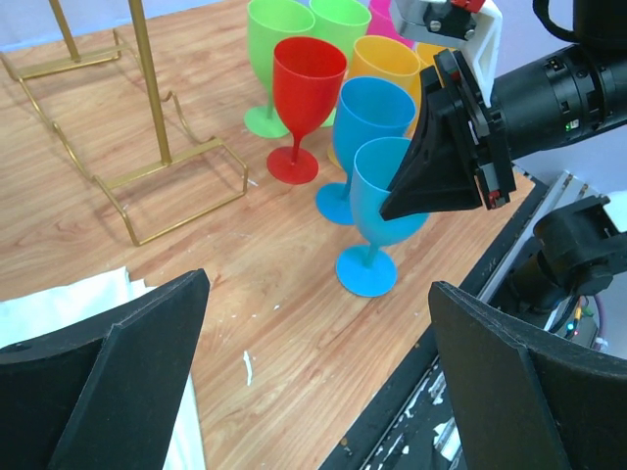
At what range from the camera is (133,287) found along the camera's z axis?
386 mm

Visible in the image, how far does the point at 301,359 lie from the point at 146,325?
0.310m

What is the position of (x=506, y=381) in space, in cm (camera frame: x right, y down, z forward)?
(4.3, 3.3, 8.7)

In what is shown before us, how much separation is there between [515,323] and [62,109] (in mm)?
619

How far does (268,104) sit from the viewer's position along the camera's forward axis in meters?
0.573

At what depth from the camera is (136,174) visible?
1.398ft

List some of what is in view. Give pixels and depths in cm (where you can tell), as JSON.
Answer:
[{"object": "thin gold wire rack", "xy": [152, 99]}, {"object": "folded white cloth", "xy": [60, 311], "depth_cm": 35.1}, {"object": "light-blue plastic wine glass", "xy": [377, 192]}]

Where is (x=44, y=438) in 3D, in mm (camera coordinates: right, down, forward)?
(-48, 35, 66)

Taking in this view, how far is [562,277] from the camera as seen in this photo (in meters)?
0.404

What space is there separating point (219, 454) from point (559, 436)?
1.072ft

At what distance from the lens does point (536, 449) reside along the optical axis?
0.247 feet

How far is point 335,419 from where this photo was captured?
1.193 feet

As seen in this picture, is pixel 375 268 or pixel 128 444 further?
pixel 375 268

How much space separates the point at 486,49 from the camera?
0.206 meters

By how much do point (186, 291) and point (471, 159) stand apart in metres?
0.205

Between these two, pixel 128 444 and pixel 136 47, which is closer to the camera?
pixel 128 444

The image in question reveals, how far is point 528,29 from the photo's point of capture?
0.600m

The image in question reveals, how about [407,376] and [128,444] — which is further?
[407,376]
